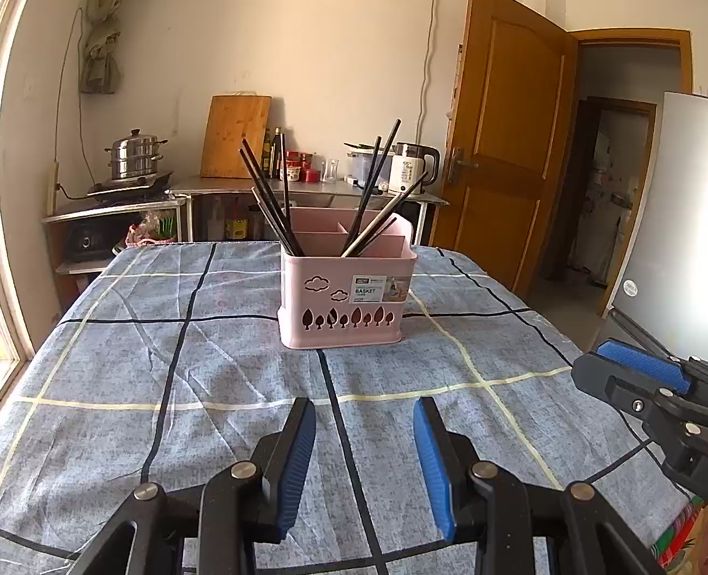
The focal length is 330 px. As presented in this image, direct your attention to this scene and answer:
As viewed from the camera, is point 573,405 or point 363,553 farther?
point 573,405

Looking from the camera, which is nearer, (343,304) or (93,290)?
(343,304)

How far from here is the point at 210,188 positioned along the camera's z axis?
4.030 ft

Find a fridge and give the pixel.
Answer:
(707, 228)

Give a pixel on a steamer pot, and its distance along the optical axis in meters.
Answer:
[136, 154], 1.158 meters

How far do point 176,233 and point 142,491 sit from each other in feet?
4.628

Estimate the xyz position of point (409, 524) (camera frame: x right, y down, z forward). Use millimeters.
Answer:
(39, 167, 191)

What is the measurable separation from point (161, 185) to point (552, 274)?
338.9 centimetres

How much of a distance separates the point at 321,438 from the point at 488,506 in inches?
8.70

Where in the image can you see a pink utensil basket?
[347,297]

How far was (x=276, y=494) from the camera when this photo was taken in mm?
68

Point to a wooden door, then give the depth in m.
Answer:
[506,156], 1.531 m

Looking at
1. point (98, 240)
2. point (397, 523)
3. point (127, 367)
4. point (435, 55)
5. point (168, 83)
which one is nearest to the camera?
point (397, 523)

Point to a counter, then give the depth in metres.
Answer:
[305, 187], 1.435 metres

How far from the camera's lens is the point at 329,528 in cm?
18.4

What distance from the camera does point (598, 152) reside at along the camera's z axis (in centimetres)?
261.5

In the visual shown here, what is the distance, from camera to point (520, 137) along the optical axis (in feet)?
4.916

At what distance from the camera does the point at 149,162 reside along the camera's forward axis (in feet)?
4.024

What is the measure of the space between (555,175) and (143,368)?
208.9cm

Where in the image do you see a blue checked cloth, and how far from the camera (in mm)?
(153,386), 279 mm

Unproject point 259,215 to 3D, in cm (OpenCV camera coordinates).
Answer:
(-48.1, -37.0, 163.1)

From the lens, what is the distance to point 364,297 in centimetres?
37.6

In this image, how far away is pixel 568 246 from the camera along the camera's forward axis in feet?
9.611
